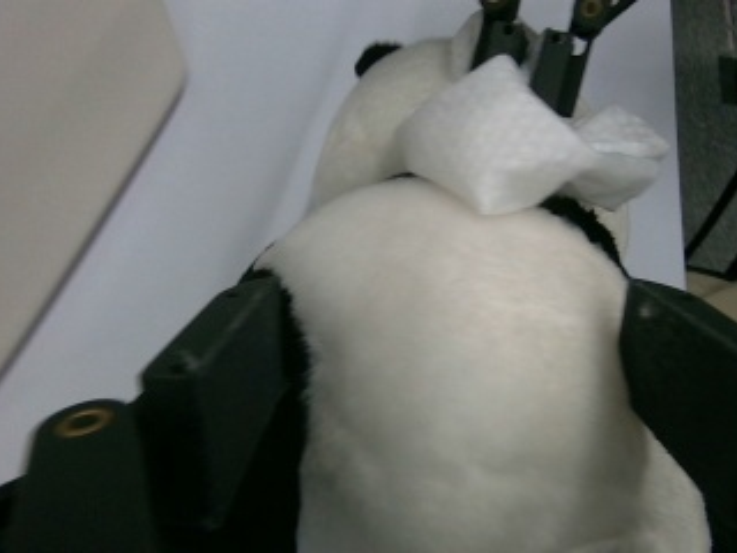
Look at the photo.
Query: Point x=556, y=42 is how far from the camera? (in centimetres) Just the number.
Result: 13.9
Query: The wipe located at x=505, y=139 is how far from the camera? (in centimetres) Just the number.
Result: 12.0
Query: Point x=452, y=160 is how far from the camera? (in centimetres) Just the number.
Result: 12.4
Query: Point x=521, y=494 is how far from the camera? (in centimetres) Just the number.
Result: 10.1
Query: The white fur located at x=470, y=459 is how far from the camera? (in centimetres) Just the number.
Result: 10.1
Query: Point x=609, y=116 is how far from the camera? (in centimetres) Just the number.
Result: 14.4
